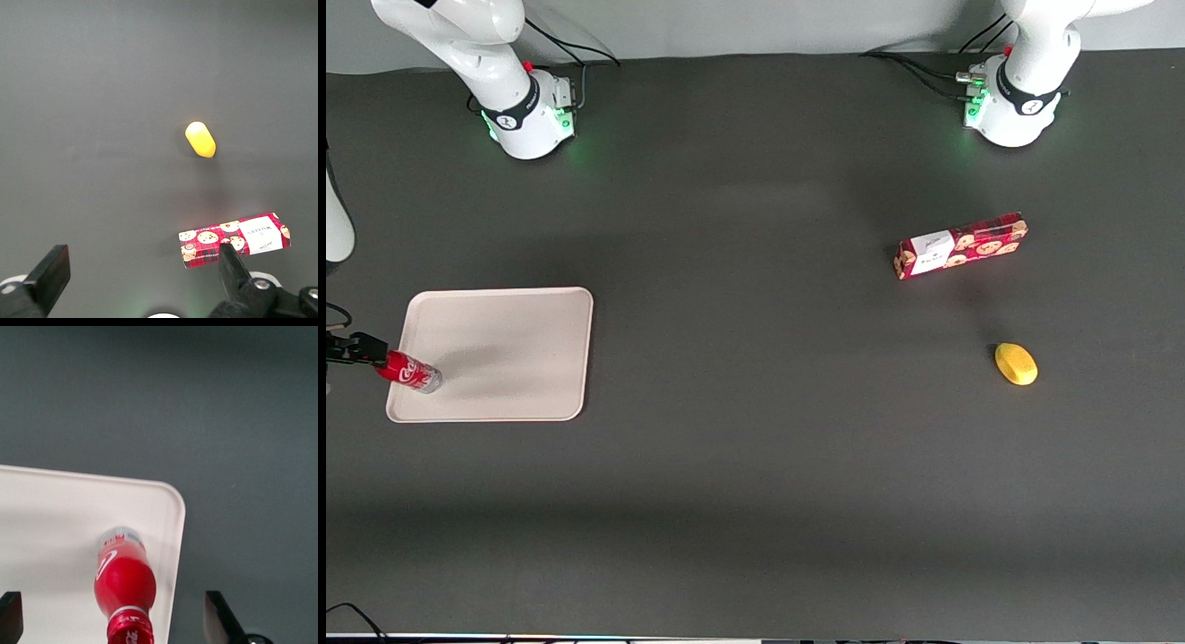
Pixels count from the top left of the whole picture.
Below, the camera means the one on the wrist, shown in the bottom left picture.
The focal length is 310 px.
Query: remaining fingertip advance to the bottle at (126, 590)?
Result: 43 mm
